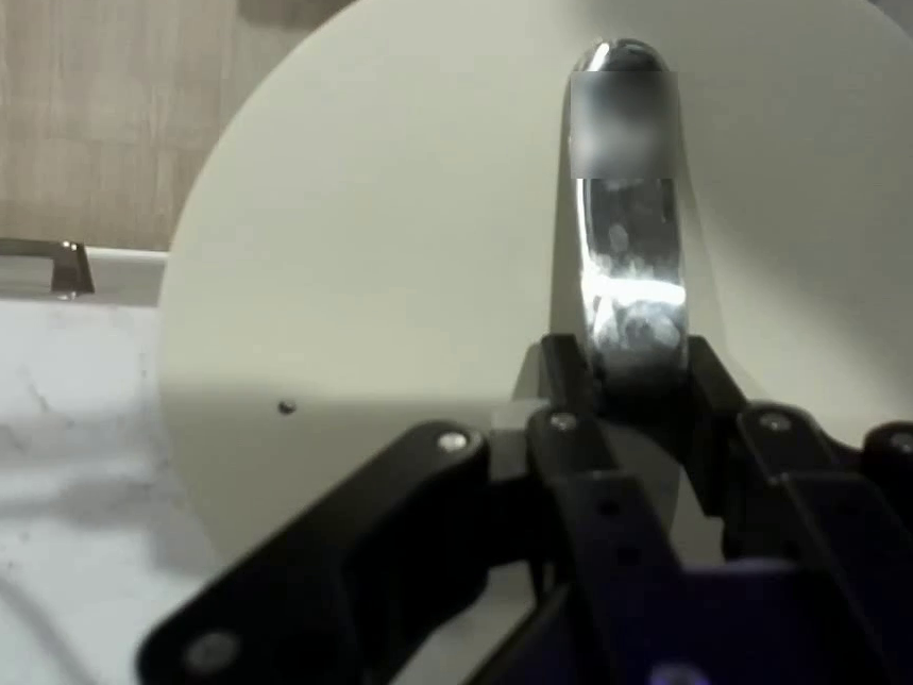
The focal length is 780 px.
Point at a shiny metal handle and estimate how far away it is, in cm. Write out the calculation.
Position in the image: (623, 87)
Edge pixels: (619, 41), (633, 391)
Size in the image = √((633 − 619)² + (391 − 41)²) = 350 px
Real size ≈ 6.9 cm
Distance = focal length × real size ÷ size in the image = 780 × 6.9 ÷ 350 = 15.4 cm
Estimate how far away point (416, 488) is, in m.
0.11
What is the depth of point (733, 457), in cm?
12.7
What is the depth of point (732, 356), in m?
0.18
